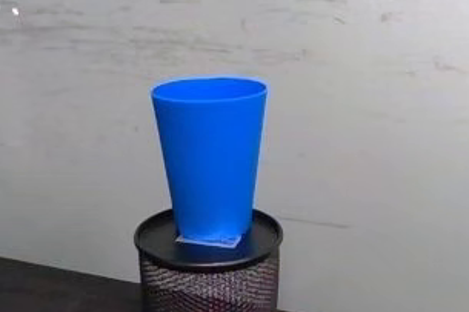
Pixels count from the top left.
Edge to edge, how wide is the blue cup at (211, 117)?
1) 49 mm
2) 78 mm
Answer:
1
